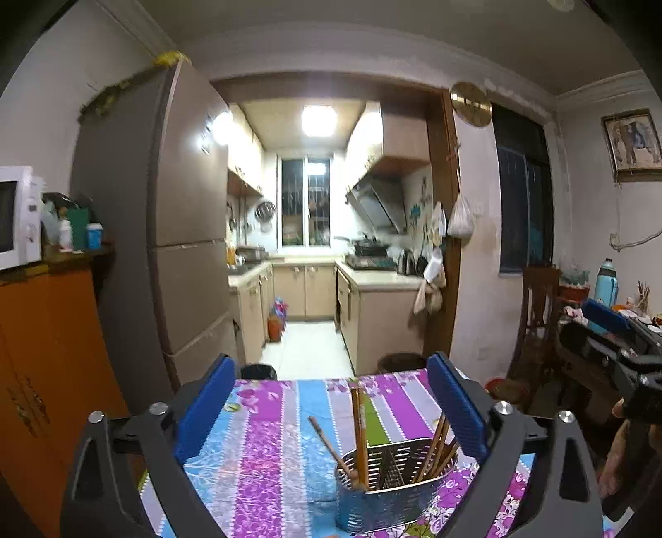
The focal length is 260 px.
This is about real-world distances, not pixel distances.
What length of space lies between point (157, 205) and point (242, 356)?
1.35 metres

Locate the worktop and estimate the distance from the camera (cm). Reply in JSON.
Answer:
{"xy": [265, 455], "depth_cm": 38.8}

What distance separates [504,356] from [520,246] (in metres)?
0.85

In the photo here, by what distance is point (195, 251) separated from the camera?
86.0 cm

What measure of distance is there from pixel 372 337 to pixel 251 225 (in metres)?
2.40

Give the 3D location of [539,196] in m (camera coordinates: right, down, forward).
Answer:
(1.734, -0.706, 1.487)

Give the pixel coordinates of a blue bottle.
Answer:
(606,284)

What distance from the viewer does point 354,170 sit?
2.51m

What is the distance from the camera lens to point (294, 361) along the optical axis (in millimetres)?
2225

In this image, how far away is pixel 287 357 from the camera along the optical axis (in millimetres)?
2301

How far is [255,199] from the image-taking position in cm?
327.3

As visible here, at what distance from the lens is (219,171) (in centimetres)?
101.4

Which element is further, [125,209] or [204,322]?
[204,322]

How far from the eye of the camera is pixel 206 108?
0.77m

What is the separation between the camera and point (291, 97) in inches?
53.45

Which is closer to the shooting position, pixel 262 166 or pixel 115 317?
pixel 115 317

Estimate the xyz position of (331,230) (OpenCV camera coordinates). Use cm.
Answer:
(2.5, -73.1, 358.8)

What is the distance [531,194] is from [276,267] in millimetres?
2821

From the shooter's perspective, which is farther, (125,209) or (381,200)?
(381,200)

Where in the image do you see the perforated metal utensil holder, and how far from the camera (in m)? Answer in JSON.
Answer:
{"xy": [393, 493], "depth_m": 0.203}
